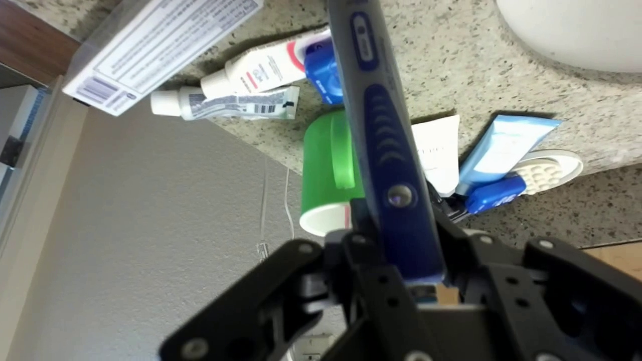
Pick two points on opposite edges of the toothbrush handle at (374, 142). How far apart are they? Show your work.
Real size ≈ 2.3 cm
Edge pixels: (355, 147), (411, 134)
Size in the image = √((411 − 355)² + (147 − 134)²) = 57 px
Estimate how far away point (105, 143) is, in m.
1.326
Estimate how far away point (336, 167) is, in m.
0.239
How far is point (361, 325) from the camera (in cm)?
8.8
